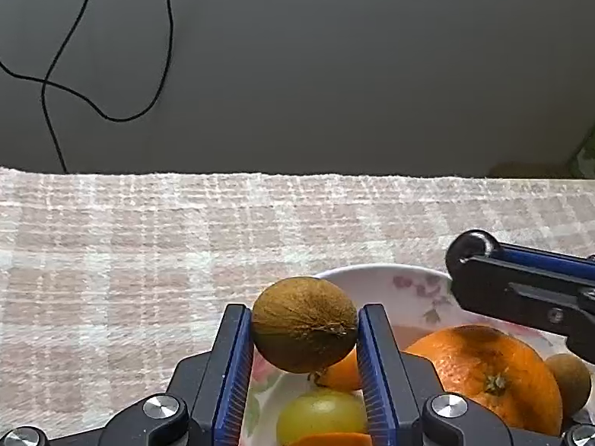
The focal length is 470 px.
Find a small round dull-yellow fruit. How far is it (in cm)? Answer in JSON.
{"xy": [303, 322], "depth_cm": 10.8}
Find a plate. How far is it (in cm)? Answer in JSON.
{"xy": [418, 301], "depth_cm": 20.3}
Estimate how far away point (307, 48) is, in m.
0.527
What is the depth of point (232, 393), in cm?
8.6
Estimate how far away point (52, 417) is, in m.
0.147
